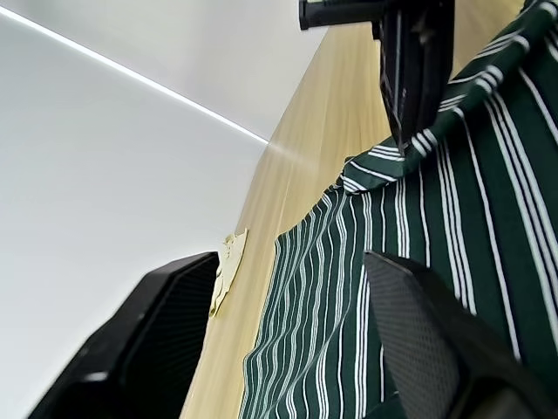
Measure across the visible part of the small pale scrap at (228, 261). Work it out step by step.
Actual size ≈ 22.2 cm
Edges: (218, 311), (235, 234)
Size in pixels = √((235 - 218)² + (311 - 234)²) = 79 px
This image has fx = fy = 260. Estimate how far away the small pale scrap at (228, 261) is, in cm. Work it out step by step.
Depth = focal length × actual size / size in pixels = 260 × 22.2 / 79 = 73.1 cm
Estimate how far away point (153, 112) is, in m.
0.829
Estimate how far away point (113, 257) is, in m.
0.650
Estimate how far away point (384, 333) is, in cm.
8.6
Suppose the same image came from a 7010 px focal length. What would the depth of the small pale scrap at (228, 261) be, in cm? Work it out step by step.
Depth = focal length × actual size / size in pixels = 7010 × 22.2 / 79 = 1969.9 cm
